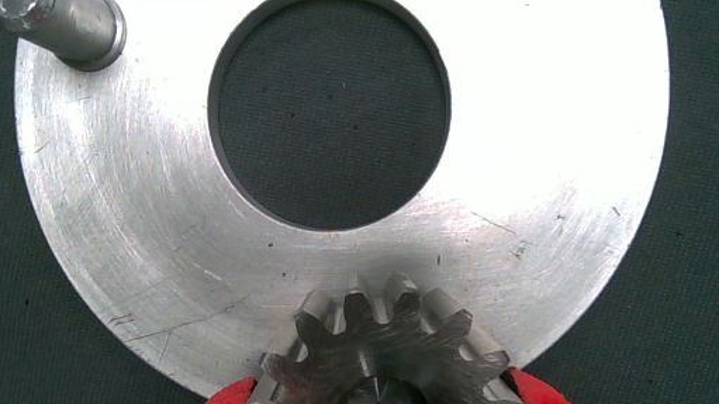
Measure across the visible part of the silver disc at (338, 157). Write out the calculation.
True size ~ 13.4 cm
Opposite edges: (21, 157), (659, 157)
Size in pixels = 659 - 21 = 638 px
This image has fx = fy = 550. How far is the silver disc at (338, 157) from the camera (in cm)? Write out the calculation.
Distance = focal length * true size / size in pixels = 550 * 13.4 / 638 = 11.6 cm
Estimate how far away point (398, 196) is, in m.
0.12
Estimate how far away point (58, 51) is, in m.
0.10
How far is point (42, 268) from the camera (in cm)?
12.6
